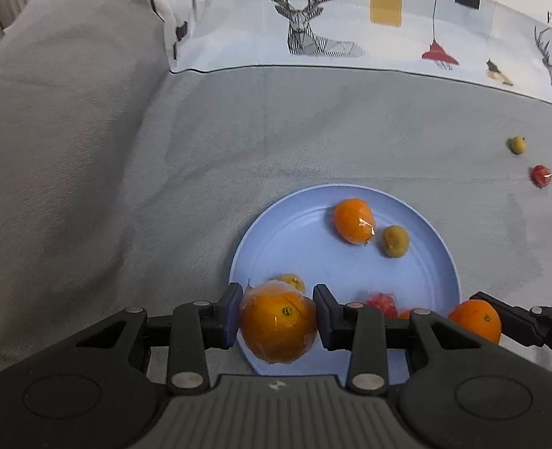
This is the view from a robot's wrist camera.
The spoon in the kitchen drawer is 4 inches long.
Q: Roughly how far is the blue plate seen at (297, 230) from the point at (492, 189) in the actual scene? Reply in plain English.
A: I get 10.1 inches.
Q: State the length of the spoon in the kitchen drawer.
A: The spoon in the kitchen drawer is 4 inches long.
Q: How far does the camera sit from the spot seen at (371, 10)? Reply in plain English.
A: Depth: 16.7 inches.
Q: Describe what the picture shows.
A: A black gripper holds a round orange fruit over a plate with other small fruit-like items on a grey fabric surface.
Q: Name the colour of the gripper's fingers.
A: Black
